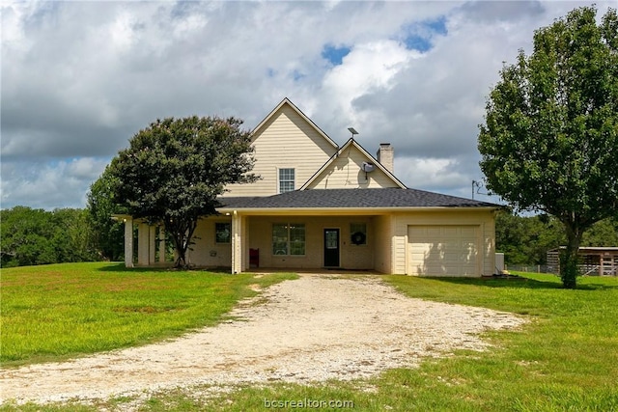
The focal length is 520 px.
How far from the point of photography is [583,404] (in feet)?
15.9

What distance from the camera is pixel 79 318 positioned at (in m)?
9.96

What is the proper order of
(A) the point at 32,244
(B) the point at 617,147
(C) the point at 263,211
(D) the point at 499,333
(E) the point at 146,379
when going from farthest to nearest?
(A) the point at 32,244, (C) the point at 263,211, (B) the point at 617,147, (D) the point at 499,333, (E) the point at 146,379

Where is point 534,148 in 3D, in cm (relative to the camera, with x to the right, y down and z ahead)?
(706, -182, 1633)

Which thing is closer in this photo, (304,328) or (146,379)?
(146,379)

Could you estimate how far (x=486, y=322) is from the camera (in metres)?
9.80

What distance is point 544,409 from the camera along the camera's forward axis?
469 cm

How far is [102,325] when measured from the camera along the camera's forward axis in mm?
9281

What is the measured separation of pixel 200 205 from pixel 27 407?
15.5 meters

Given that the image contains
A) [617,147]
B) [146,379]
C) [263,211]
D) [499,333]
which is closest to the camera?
[146,379]

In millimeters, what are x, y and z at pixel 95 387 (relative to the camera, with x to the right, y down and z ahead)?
(-2216, 1880, 5398)

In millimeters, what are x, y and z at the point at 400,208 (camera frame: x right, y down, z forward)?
(3313, 105, 18922)

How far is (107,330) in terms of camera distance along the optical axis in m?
8.80

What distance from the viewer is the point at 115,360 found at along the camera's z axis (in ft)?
22.0

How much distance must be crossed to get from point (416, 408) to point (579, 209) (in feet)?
44.3

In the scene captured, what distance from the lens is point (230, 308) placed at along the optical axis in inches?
460

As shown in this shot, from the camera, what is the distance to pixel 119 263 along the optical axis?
92.7 ft

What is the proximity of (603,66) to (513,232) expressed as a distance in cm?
5244

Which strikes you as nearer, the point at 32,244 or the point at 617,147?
the point at 617,147

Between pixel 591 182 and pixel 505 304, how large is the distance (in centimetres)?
584

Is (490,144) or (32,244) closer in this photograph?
(490,144)

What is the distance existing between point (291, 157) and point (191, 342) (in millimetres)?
17389

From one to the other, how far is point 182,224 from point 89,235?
32.7m
